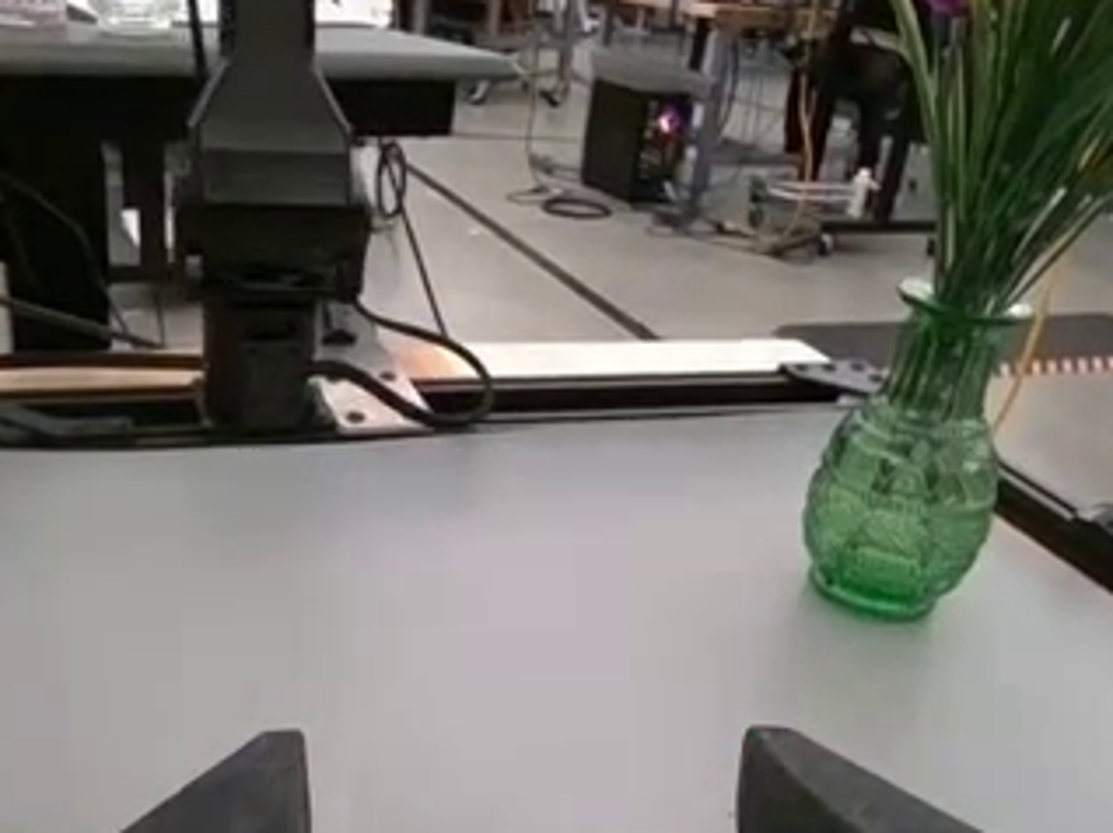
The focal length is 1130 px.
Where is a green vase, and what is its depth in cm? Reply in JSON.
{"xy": [901, 509], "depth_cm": 45.6}
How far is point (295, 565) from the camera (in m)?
0.473
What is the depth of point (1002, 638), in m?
0.478
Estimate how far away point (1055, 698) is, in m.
0.443
